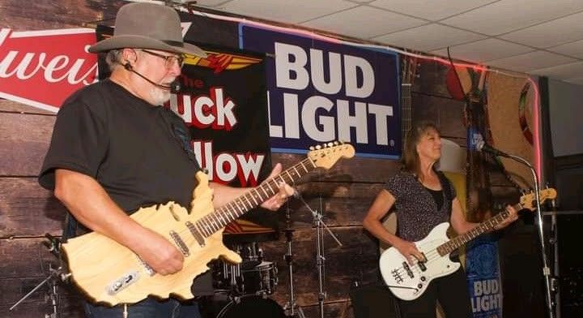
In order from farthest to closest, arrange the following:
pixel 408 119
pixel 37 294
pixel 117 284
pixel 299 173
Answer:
pixel 408 119 > pixel 37 294 > pixel 299 173 > pixel 117 284

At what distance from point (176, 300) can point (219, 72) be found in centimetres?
235

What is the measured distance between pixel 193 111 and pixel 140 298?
2196 mm

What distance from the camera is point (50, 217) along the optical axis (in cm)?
393

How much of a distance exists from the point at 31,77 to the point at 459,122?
3.99 m

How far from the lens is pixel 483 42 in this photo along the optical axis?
6012 millimetres

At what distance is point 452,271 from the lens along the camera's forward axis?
4.68 meters

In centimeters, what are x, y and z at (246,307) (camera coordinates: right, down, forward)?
(-26, 85, 414)

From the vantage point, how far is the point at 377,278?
18.6 feet

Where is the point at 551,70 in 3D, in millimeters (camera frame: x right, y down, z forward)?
(2610, -884, 7246)

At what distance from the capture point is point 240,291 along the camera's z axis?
4176 millimetres

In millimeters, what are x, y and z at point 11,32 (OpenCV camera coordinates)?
(-1479, -670, 3809)

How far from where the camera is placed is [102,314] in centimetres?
242

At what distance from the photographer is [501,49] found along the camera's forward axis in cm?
629

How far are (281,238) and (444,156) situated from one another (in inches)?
78.5

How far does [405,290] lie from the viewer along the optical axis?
464cm

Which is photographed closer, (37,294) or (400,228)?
(37,294)

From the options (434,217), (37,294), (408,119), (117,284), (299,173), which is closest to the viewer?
(117,284)

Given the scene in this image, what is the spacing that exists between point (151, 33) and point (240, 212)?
77cm

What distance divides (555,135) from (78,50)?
17.4 ft

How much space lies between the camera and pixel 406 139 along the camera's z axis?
5.00m

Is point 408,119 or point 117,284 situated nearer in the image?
point 117,284
